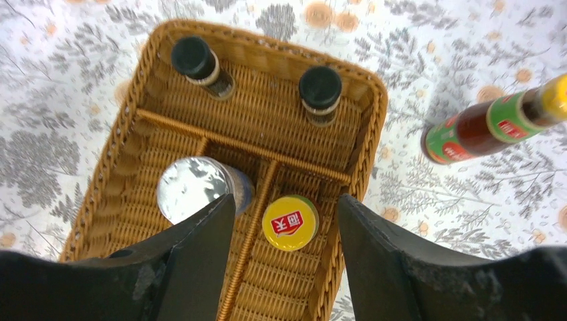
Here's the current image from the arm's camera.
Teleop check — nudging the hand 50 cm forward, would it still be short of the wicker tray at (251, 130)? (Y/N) N
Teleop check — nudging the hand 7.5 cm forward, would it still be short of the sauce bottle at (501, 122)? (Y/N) Y
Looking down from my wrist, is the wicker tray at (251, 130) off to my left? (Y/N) Y
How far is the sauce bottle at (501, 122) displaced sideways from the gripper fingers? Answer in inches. 7.2 in right
